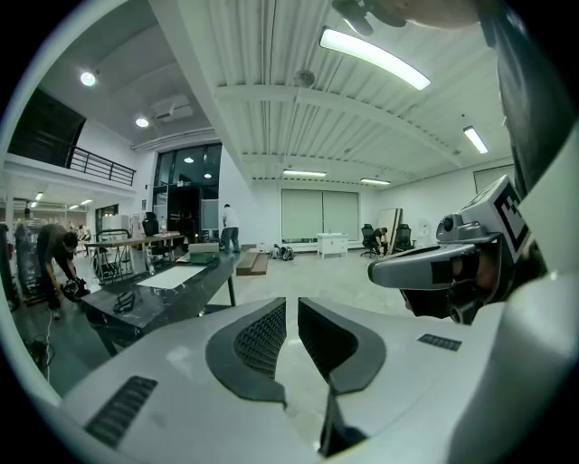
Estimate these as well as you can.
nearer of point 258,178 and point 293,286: point 293,286
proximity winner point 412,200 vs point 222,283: point 222,283
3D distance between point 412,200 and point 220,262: 6.1m
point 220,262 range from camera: 1.0m
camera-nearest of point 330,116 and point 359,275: point 330,116
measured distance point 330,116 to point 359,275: 3.3m
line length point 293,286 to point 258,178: 4.3m
